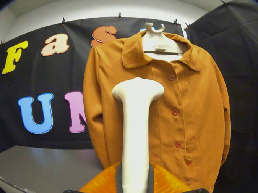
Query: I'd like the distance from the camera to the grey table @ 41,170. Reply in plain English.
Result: In this image, the depth of the grey table @ 41,170 is roughly 23.8 cm.
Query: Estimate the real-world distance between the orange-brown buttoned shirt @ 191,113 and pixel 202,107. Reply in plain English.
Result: Measured in 3D, the distance from the orange-brown buttoned shirt @ 191,113 to pixel 202,107 is 4.5 cm.
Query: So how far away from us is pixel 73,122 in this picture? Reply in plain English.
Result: As far as I can tell, pixel 73,122 is 75.4 cm from the camera.
